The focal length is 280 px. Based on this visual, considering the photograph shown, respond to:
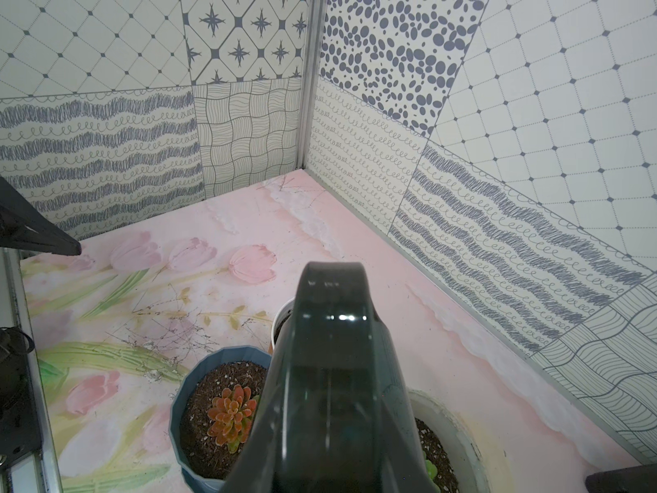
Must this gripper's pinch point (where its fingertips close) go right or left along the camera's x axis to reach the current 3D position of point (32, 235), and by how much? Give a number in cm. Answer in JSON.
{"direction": "left", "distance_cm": 26.5}

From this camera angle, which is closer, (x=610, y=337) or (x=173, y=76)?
(x=610, y=337)

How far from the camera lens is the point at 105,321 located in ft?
1.588

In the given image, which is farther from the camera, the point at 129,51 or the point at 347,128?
the point at 347,128

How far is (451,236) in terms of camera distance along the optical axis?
64.6cm

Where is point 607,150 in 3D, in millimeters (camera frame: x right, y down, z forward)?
(412, -132, 414)

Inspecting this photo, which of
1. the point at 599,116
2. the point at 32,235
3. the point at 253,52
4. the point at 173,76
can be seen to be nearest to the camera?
the point at 32,235

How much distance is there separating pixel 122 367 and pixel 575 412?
815 mm

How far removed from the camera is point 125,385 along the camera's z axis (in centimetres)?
42.6

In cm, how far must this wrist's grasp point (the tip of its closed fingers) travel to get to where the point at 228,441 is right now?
30.2

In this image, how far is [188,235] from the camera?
64.6 centimetres

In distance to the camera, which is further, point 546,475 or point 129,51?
point 129,51

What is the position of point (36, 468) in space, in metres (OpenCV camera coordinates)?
(-0.373, 0.264, 0.350)

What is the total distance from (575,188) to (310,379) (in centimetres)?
57.4

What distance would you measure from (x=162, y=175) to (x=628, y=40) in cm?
86.5

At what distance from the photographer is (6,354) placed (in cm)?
37.9

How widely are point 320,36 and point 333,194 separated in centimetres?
39.9

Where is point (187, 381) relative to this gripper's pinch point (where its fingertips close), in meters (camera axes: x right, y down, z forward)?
(-0.173, 0.107, 0.244)

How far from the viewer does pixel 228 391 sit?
352 millimetres

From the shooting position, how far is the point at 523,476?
45.1cm

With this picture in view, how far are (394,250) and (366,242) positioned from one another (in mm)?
78

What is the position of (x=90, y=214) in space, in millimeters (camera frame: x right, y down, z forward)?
(-539, -68, 611)

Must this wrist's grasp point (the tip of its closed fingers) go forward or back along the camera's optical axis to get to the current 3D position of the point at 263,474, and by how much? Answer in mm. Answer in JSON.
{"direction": "back", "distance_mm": 40}

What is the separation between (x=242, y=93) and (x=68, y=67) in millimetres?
334

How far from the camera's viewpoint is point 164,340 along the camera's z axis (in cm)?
48.3

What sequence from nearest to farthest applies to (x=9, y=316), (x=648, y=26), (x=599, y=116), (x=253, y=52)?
(x=648, y=26) → (x=599, y=116) → (x=9, y=316) → (x=253, y=52)

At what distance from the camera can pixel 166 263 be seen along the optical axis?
1.914 feet
